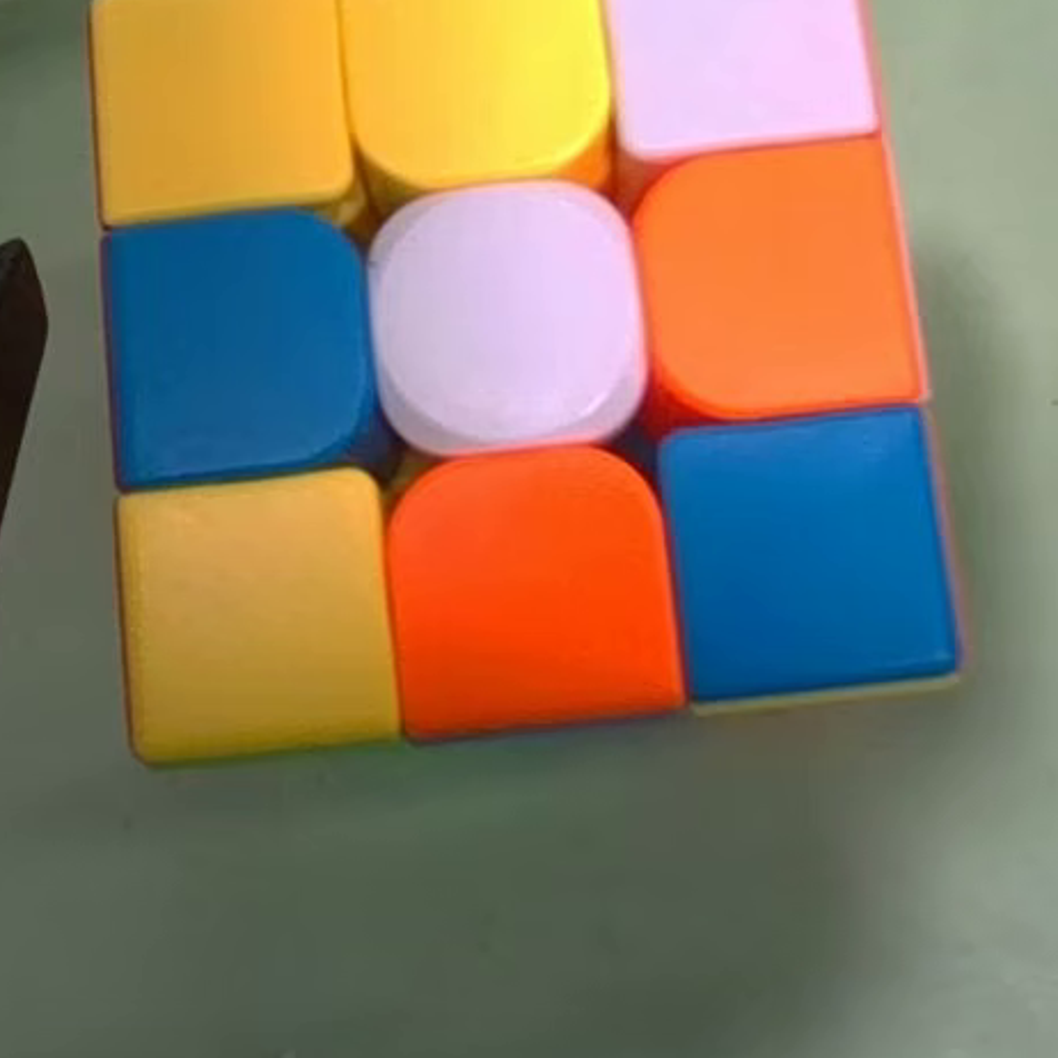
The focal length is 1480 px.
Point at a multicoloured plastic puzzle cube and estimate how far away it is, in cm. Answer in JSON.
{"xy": [525, 456], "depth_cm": 10.0}
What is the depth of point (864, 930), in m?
0.145
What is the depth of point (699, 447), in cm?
9.9
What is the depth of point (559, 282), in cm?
10.2
